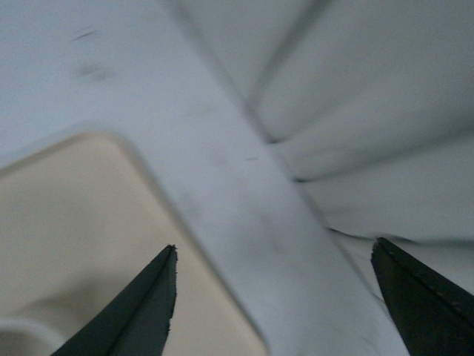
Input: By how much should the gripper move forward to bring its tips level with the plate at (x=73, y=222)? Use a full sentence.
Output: Ignoring sideways offset, the plate at (x=73, y=222) is ahead of the fingertips along the approach axis by 4.9 in.
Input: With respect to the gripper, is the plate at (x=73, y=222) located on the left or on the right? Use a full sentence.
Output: For alignment with the plate at (x=73, y=222), the direction of travel is left.
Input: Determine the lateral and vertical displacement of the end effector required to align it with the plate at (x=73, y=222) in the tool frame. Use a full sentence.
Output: Aligning the claw with the plate at (x=73, y=222) in gripper coordinates takes 5.9 in to the left and 3.4 in down.
